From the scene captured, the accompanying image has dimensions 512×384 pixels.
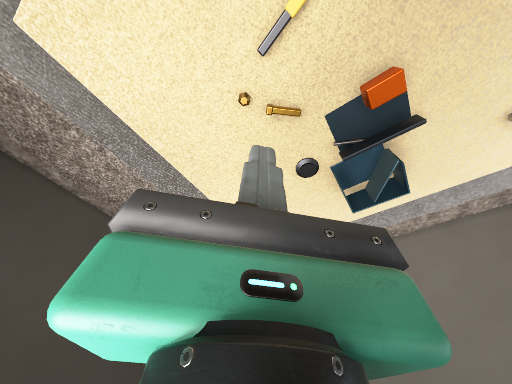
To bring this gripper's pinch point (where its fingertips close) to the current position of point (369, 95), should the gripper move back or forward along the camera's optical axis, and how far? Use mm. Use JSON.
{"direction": "forward", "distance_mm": 116}

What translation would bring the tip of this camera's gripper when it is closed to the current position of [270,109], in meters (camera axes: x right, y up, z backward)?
(0.019, 0.104, -0.146)

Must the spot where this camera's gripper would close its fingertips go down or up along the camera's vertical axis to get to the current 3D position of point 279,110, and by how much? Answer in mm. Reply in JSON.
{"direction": "up", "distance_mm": 104}

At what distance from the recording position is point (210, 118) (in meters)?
0.336

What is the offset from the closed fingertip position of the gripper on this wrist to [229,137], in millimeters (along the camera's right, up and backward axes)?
(-55, 73, -196)

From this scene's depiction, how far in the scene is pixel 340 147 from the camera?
36.3 centimetres

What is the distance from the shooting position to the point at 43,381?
3.261 ft

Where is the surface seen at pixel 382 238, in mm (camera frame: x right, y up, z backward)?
(54, -20, -81)

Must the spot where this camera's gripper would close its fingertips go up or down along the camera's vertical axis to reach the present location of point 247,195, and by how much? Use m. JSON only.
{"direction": "down", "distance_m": 0.033}

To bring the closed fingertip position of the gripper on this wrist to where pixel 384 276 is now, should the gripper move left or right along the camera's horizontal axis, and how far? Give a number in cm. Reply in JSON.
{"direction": "right", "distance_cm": 4.0}

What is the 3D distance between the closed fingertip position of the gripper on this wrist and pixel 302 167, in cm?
23.7

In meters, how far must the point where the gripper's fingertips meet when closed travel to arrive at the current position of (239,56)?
0.205

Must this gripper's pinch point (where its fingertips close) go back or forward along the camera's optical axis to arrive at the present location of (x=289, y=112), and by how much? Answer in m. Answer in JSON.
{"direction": "forward", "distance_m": 0.151}

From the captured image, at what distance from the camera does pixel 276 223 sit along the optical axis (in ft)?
0.249

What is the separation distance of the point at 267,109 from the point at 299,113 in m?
0.054

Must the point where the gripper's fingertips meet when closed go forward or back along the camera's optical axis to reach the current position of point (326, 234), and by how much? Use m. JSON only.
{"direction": "back", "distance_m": 0.086}

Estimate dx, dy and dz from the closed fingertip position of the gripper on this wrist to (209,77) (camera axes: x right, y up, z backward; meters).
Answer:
(-0.077, 0.149, -0.133)

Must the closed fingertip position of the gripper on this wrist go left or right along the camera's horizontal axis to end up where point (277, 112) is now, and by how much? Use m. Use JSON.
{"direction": "right", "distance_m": 0.031}
